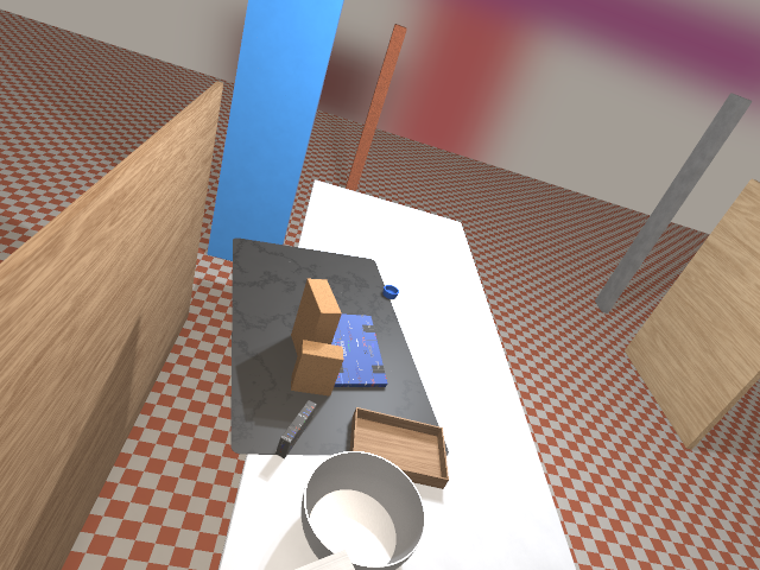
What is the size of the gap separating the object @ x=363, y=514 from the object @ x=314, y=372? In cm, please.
approximately 18 centimetres
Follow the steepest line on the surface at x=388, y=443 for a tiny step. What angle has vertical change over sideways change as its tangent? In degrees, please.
approximately 0 deg
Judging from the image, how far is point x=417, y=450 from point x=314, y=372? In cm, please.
approximately 23 centimetres
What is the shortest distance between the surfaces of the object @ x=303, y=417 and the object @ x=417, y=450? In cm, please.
approximately 7 centimetres
